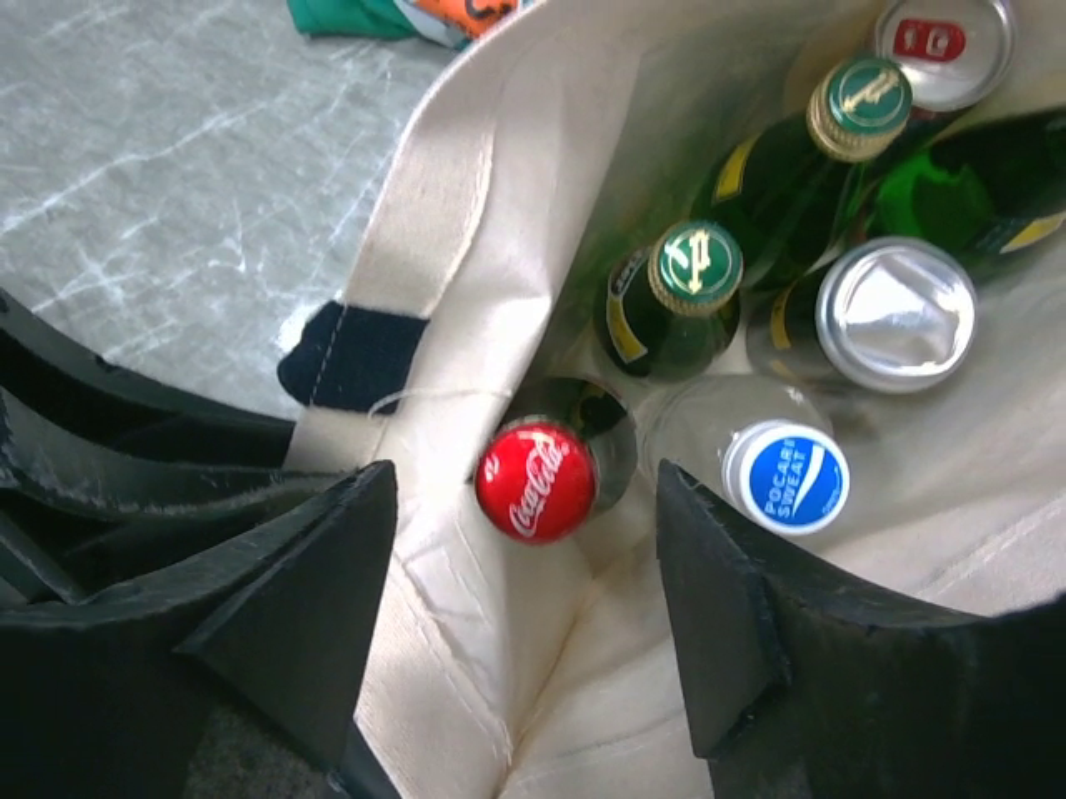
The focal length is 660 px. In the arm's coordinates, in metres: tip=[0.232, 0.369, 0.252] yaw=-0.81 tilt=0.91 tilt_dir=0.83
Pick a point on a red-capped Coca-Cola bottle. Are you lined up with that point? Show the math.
Red-capped Coca-Cola bottle: at (537, 485)
Where the gripper would land if it went straight down: (522, 477)
Offset right in the picture ≈ 0.004 m
Offset up in the picture ≈ -0.001 m
Picture right, in the arm's axes = (cos(yaw), sin(yaw)) = (cos(-0.81), sin(-0.81)) = (0.689, -0.724)
Picture up, in the arm's axes = (-sin(yaw), cos(yaw)) = (0.724, 0.689)
Move = offset right × picture right + offset up × picture up = 0.004 × (0.689, -0.724) + (-0.001) × (0.724, 0.689) = (0.002, -0.004) m
Target = tip + move = (0.232, 0.369) + (0.002, -0.004) = (0.234, 0.365) m
Distance to move = √(0.002² + (-0.004)²) = 0.004 m
Lined up (within 0.02 m)? 0.004 < 0.02, so yes
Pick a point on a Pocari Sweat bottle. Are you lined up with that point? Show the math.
Pocari Sweat bottle: at (788, 475)
Where the gripper would land if it went straight down: (522, 477)
Offset right in the picture ≈ 0.067 m
Offset up in the picture ≈ -0.002 m
Picture right, in the arm's axes = (cos(yaw), sin(yaw)) = (cos(-0.81), sin(-0.81)) = (0.689, -0.724)
Picture up, in the arm's axes = (-sin(yaw), cos(yaw)) = (0.724, 0.689)
Move = offset right × picture right + offset up × picture up = 0.067 × (0.689, -0.724) + (-0.002) × (0.724, 0.689) = (0.045, -0.050) m
Target = tip + move = (0.232, 0.369) + (0.045, -0.050) = (0.277, 0.319) m
Distance to move = √(0.045² + (-0.050)²) = 0.067 m
Lined up (within 0.02 m)? 0.067 ≥ 0.02, so no
